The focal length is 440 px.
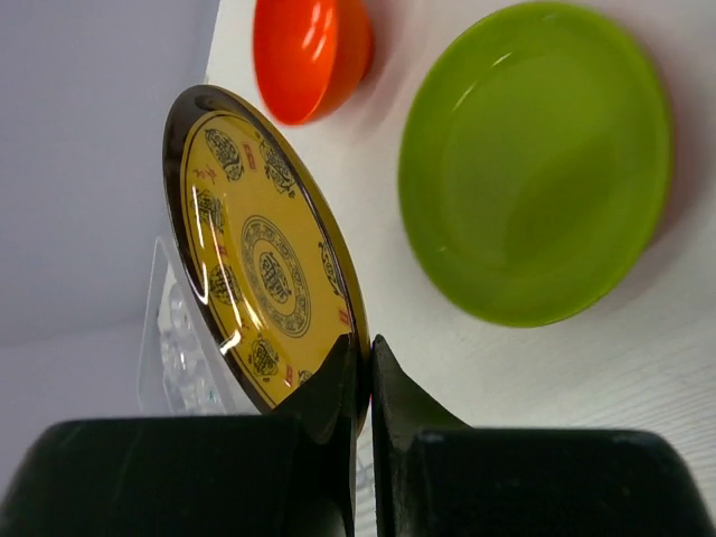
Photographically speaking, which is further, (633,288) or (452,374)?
(452,374)

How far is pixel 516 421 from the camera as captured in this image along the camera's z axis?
26.6 centimetres

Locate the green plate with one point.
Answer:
[535, 162]

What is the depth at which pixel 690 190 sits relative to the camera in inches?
7.00

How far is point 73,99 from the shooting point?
0.537 meters

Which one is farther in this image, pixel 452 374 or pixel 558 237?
pixel 452 374

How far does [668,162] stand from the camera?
15.9 cm

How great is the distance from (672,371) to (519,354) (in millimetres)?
79

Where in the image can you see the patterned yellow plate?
[263,257]

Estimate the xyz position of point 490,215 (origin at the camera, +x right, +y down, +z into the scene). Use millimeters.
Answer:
(69, -34, 245)

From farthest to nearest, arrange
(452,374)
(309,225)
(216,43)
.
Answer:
(216,43) > (452,374) > (309,225)

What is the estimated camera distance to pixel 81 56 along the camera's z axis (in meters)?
0.500

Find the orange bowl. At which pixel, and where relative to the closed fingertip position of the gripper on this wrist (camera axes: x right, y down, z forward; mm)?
(311, 57), offset (-40, -181, 178)

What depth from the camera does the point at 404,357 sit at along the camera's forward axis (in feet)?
1.115

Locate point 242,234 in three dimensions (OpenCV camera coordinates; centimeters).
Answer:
(-5.7, -1.9, 20.0)

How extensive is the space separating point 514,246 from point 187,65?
523 millimetres

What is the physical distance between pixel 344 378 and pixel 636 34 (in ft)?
0.630

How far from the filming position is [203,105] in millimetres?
170

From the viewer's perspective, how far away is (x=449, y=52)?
0.232 m

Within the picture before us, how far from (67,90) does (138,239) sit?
1.079 ft
